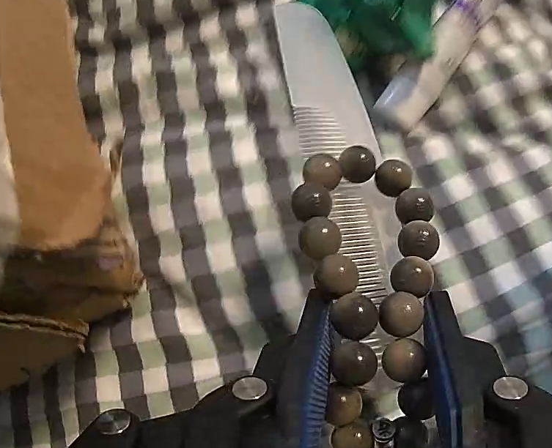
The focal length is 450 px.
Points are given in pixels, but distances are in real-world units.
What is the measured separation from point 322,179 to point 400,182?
2.2 centimetres

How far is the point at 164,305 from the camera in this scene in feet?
0.51

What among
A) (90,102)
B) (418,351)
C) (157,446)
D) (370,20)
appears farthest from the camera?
(90,102)

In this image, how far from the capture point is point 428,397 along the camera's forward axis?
0.319 ft

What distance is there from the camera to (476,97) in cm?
17.7

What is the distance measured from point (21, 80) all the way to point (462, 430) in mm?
111

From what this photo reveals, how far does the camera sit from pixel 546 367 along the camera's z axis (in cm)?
13.1

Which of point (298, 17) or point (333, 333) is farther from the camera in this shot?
point (298, 17)

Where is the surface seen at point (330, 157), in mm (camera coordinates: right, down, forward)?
(16, -19, 128)

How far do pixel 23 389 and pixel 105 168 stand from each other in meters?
0.10

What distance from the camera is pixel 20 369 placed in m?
0.12

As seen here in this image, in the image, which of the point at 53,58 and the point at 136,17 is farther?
the point at 136,17

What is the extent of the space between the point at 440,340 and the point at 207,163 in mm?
117

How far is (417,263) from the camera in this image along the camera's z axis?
11.0 centimetres

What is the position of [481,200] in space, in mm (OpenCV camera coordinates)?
(77, -8, 158)

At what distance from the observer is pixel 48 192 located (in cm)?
8.5

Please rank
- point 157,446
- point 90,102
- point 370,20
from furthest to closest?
point 90,102 > point 370,20 > point 157,446

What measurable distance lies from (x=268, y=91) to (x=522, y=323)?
0.456 ft

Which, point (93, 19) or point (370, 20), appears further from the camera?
point (93, 19)

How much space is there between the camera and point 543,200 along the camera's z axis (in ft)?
0.49

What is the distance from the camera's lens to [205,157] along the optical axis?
17.8 cm

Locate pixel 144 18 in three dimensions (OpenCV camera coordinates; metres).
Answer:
(-0.068, -0.097, 0.198)

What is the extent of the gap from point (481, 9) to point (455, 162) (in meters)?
0.07
